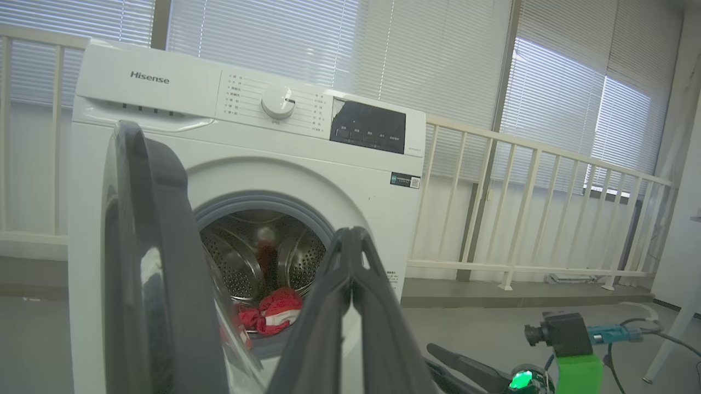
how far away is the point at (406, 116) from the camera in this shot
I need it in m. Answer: approx. 0.471 m
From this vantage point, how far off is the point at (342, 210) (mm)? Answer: approx. 481 mm
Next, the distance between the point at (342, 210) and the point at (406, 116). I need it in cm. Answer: approx. 20.2 cm
